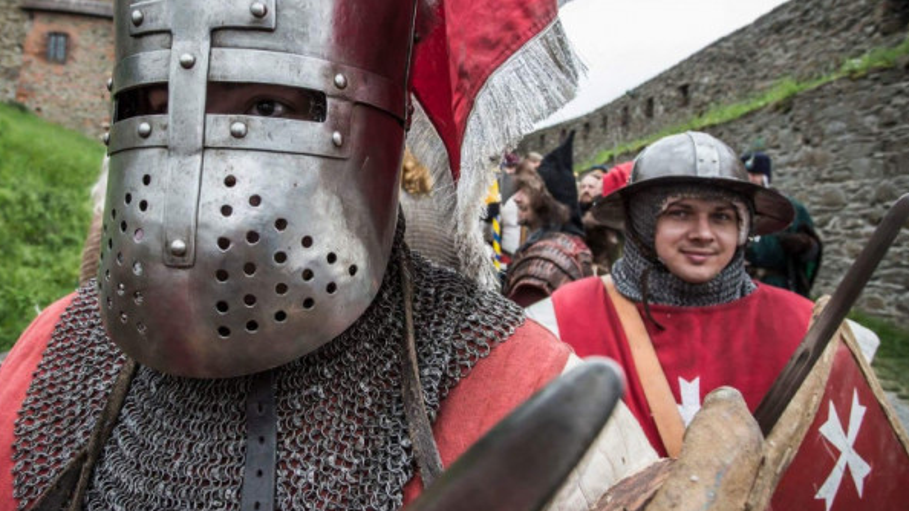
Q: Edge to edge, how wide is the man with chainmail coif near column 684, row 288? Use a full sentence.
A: Measured across, the man with chainmail coif near column 684, row 288 comes to 18.6 inches.
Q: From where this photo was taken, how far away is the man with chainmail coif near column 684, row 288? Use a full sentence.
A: Judging by eye, the man with chainmail coif near column 684, row 288 is 45.2 inches from the camera.
